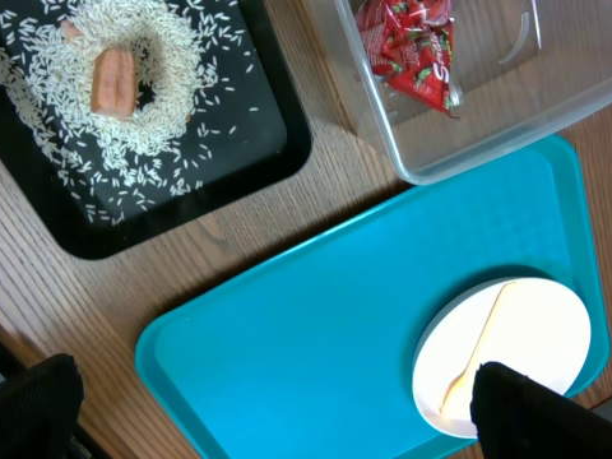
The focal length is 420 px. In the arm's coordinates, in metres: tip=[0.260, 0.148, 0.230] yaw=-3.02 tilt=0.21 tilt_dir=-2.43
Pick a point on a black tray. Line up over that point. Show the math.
Black tray: pixel (246, 167)
Where the gripper would land: (224, 172)
Offset right in the image ≈ 0.016 m
Offset up in the image ≈ 0.003 m
Image right, in the arm's axes = (cos(yaw), sin(yaw)) = (cos(-3.02), sin(-3.02)) = (-0.993, -0.121)
Image up, in the arm's axes = (-sin(yaw), cos(yaw)) = (0.121, -0.993)
Move = offset right * image right + offset up * image up = 0.016 * (-0.993, -0.121) + 0.003 * (0.121, -0.993) = (-0.016, -0.005) m
New position = tip + move = (0.260, 0.148) + (-0.016, -0.005) = (0.244, 0.143) m
Distance to move = sqrt((-0.016)^2 + (-0.005)^2) = 0.017 m
Lined up to begin with (within 0.02 m)? 0.017 < 0.02, so yes
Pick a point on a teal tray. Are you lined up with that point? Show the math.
Teal tray: pixel (274, 362)
Where the gripper would land: (224, 172)
Offset right in the image ≈ 0.041 m
Offset up in the image ≈ -0.179 m
Image right, in the arm's axes = (cos(yaw), sin(yaw)) = (cos(-3.02), sin(-3.02)) = (-0.993, -0.121)
Image up, in the arm's axes = (-sin(yaw), cos(yaw)) = (0.121, -0.993)
Move = offset right * image right + offset up * image up = 0.041 * (-0.993, -0.121) + (-0.179) * (0.121, -0.993) = (-0.062, 0.173) m
New position = tip + move = (0.260, 0.148) + (-0.062, 0.173) = (0.198, 0.321) m
Distance to move = sqrt((-0.062)^2 + 0.173^2) = 0.184 m
Lined up (within 0.02 m)? 0.184 >= 0.02, so no
